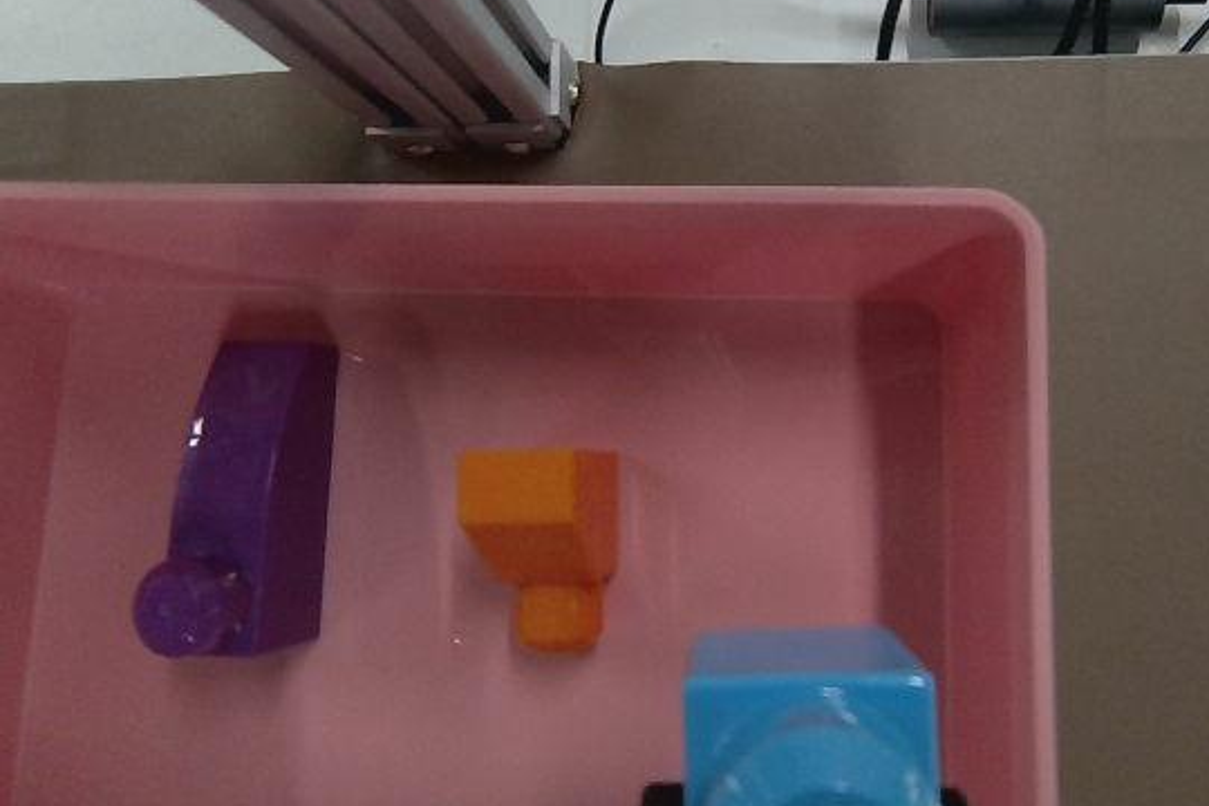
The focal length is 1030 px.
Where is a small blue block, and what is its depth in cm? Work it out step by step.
Position in the image: (807, 724)
Endpoints: (686, 725), (936, 725)
Span in pixels = 936 - 686 = 250 px
Physical span ~ 3.6 cm
Distance from the camera = focal length * physical span / span in pixels = 1030 * 3.6 / 250 = 14.8 cm
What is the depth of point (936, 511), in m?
0.321
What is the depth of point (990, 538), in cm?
26.6
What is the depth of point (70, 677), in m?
0.340
